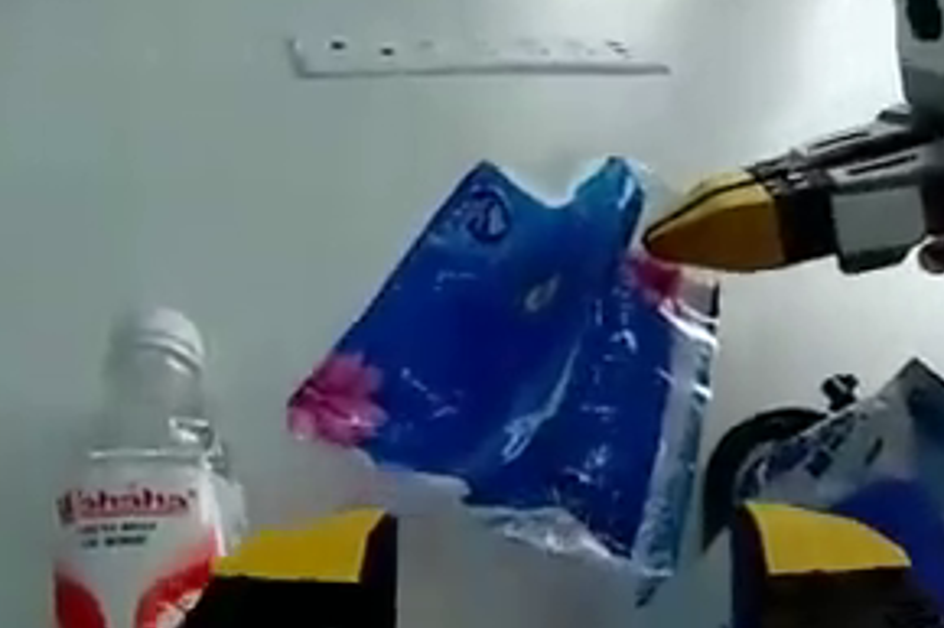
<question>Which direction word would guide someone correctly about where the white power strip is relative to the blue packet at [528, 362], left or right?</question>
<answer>Left</answer>
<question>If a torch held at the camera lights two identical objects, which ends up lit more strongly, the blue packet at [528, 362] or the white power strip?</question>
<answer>The blue packet</answer>
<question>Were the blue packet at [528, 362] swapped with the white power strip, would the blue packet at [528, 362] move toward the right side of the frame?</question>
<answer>No</answer>
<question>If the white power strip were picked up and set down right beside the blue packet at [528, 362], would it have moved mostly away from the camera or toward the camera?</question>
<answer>Toward the camera</answer>
